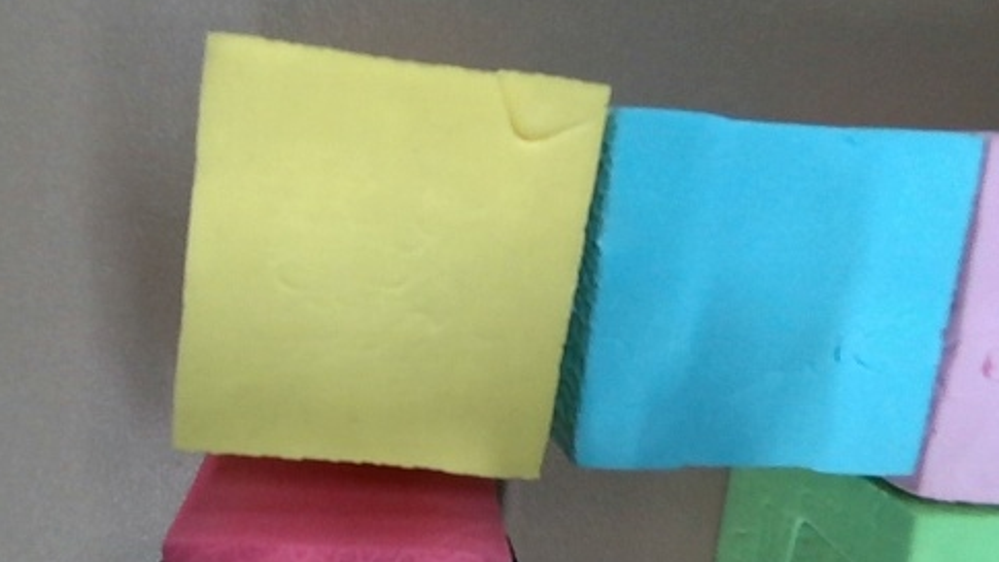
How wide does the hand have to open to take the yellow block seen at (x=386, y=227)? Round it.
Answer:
6 cm.
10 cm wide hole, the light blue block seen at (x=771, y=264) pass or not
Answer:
Yes.
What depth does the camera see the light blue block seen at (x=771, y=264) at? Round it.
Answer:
12 cm.
